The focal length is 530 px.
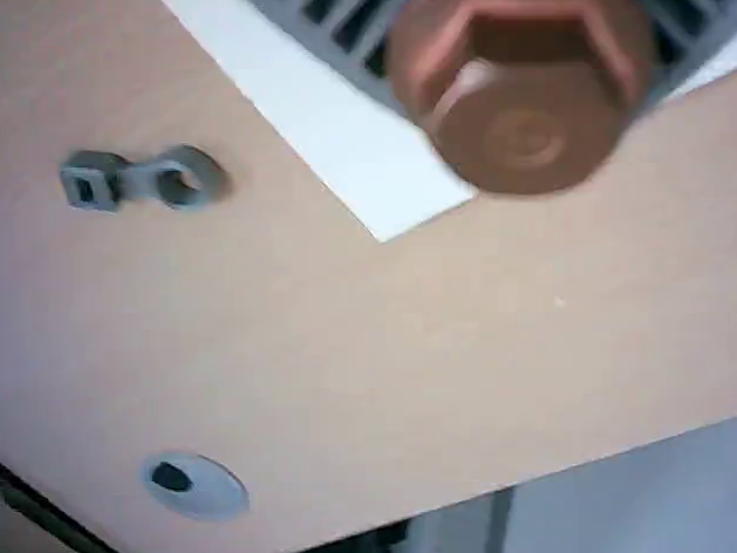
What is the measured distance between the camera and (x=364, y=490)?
261 millimetres

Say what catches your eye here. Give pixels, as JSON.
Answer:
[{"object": "copper-coloured bolt", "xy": [525, 89]}]

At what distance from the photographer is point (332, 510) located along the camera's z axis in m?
0.27

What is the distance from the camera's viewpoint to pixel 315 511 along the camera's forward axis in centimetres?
27.7

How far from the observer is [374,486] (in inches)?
10.16
